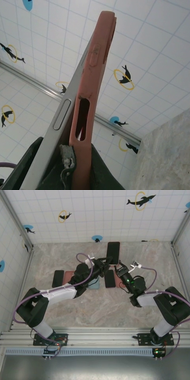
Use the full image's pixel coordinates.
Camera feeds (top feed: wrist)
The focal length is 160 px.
The left/right displacement of the phone at (52, 146) relative to the tool tip is 0.015 metres to the left.
According to the wrist camera, the phone at (52, 146) sits relative to the claw's center line at 0.013 metres up.
The Euclidean distance from the gripper fingertips to the case at (91, 103) is 0.033 metres.
